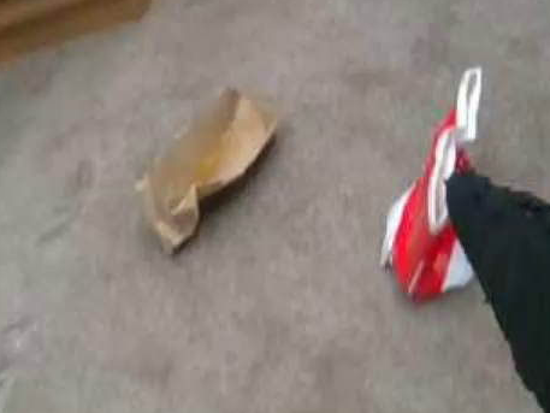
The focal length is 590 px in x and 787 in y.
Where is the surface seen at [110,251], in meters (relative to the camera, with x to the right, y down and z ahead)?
(-0.194, 0.040, 0.667)

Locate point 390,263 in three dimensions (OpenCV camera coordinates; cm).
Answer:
(9.8, 3.7, 54.5)

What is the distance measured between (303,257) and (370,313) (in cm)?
8.7

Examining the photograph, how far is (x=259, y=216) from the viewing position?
25.00 inches

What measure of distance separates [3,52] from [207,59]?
1.786 ft

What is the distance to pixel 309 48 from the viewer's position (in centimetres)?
82.6

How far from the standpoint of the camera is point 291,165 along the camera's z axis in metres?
0.673

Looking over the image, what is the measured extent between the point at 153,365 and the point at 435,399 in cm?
24.3

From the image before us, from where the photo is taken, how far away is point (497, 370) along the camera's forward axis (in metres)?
0.459

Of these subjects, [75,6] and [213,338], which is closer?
[213,338]

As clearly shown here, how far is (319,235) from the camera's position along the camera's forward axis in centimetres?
59.4

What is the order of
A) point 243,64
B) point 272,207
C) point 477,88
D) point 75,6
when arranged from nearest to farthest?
point 477,88 < point 272,207 < point 243,64 < point 75,6

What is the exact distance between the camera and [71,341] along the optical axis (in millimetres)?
589

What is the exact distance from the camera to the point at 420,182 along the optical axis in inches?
22.22

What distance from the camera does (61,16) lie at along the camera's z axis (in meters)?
1.100

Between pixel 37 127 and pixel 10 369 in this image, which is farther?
pixel 37 127

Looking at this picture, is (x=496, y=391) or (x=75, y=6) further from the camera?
(x=75, y=6)

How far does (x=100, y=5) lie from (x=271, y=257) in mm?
674

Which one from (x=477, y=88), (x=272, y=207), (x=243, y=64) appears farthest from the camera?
(x=243, y=64)

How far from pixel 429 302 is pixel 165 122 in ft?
1.437

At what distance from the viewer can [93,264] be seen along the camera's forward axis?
2.163 ft

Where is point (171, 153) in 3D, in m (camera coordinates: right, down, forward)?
(-0.112, -0.043, 0.621)

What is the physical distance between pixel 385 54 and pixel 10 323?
51.6 centimetres
